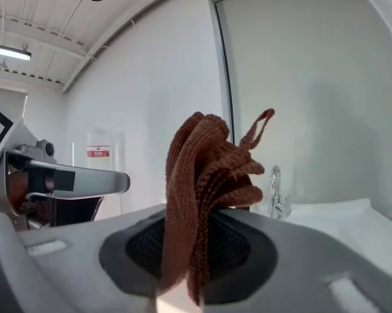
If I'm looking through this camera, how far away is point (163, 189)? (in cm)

95.1

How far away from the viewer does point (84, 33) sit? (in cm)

112.9

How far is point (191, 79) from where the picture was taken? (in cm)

80.9

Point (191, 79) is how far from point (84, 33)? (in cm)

218.2

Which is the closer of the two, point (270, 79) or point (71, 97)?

point (270, 79)

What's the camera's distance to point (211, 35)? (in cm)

71.8

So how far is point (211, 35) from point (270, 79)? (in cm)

52.0

